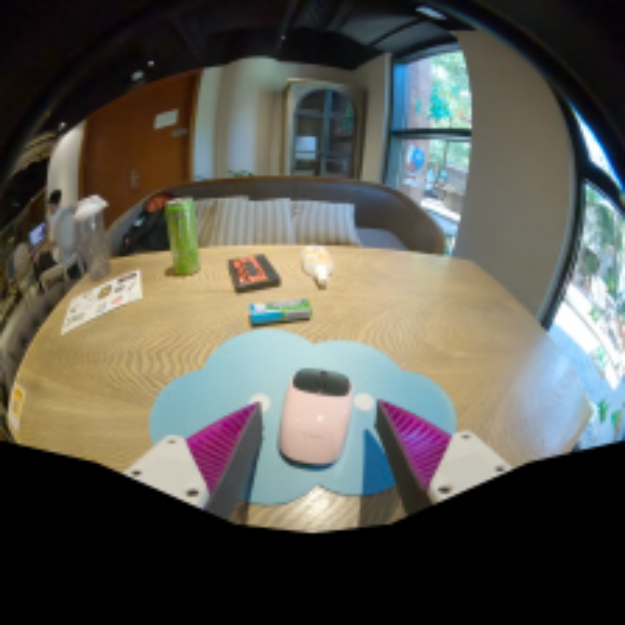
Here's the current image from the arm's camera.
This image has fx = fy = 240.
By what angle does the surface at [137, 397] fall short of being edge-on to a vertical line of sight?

90 degrees

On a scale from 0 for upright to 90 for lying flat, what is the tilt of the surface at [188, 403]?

90 degrees

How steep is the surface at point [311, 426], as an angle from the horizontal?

22 degrees

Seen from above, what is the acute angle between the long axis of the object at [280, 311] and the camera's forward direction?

71 degrees

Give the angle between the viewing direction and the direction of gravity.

55 degrees

